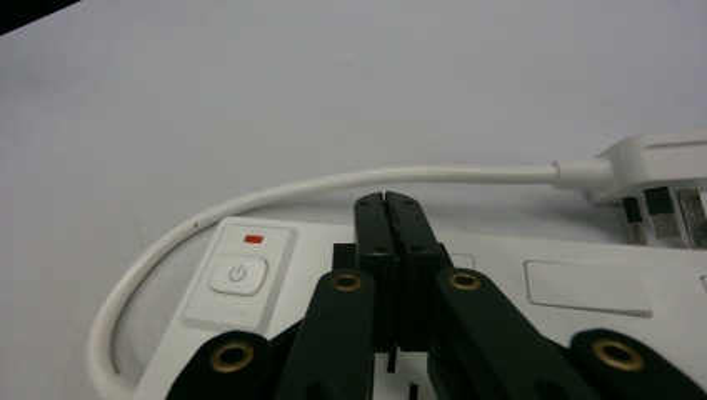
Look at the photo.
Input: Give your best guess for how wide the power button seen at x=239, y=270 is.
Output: Approximately 1.2 centimetres
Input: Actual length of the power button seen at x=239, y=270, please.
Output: Approximately 1.7 centimetres
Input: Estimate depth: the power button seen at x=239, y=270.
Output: Approximately 11.7 centimetres
